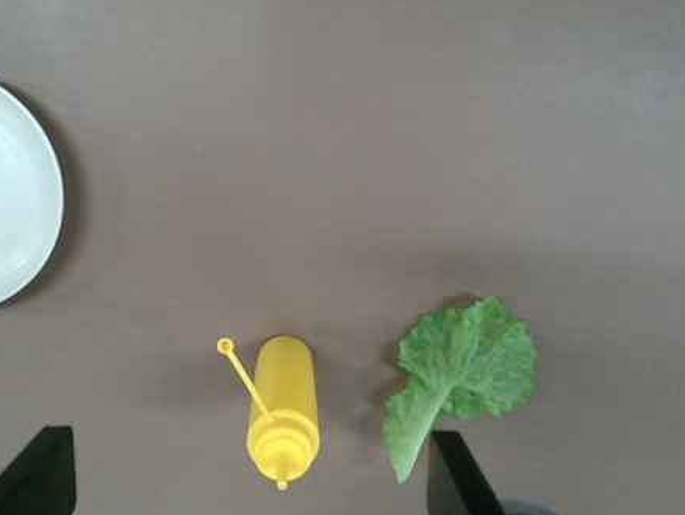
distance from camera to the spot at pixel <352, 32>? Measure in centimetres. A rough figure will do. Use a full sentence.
Relative to the camera, the spot at pixel <352, 32> sits at a depth of 47 cm.
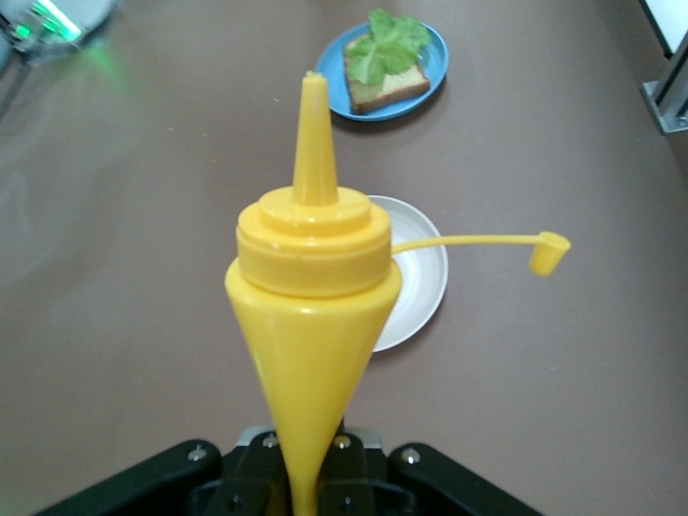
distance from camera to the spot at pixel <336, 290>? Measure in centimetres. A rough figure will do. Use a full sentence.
Relative to the camera, the spot at pixel <336, 290> sits at a depth of 9 cm.
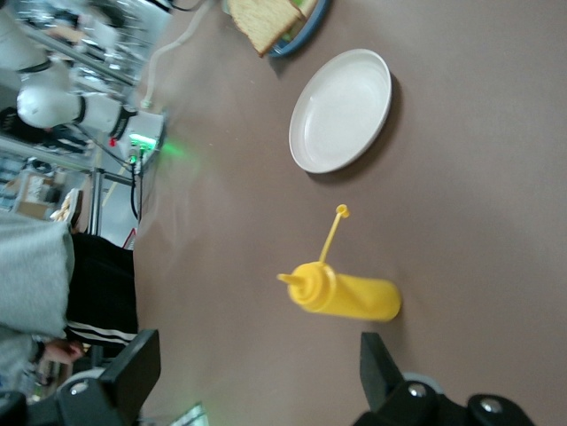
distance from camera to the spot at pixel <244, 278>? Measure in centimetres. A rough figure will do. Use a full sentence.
Relative to the camera, the spot at pixel <244, 278> sits at a depth of 63 cm.
